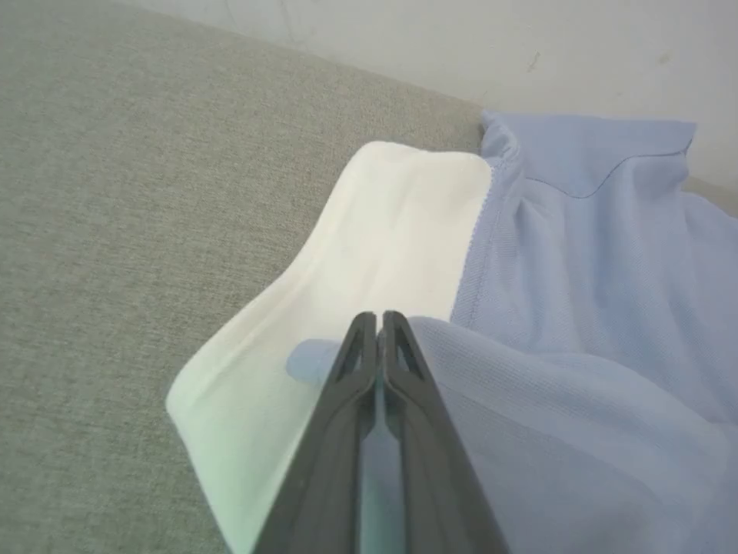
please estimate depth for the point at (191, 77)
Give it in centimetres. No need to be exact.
21
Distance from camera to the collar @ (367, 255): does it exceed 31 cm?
No.
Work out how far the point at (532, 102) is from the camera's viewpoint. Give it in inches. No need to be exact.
16
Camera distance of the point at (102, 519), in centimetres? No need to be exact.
11
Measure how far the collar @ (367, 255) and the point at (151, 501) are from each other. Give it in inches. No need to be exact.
4
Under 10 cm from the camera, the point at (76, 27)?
No.
